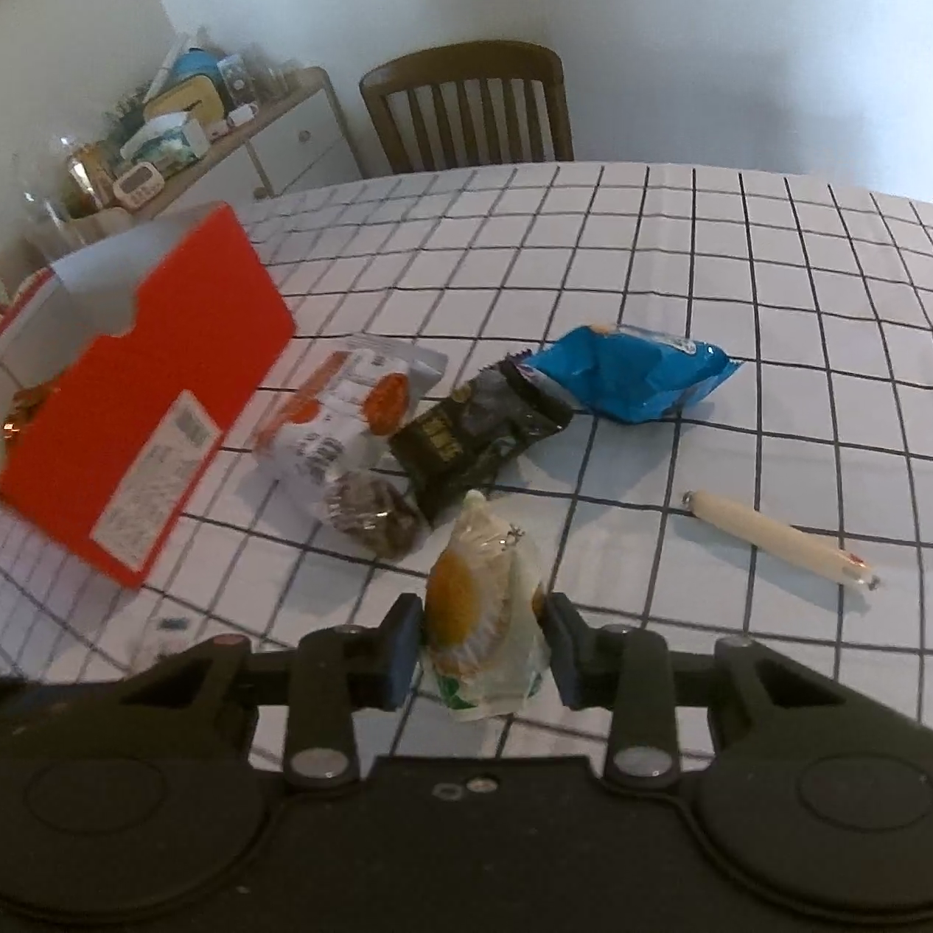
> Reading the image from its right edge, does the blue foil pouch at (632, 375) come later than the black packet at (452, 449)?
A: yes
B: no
B
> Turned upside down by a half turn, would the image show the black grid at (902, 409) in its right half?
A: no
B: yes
A
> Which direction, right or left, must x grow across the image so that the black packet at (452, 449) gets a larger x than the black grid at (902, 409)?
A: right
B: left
B
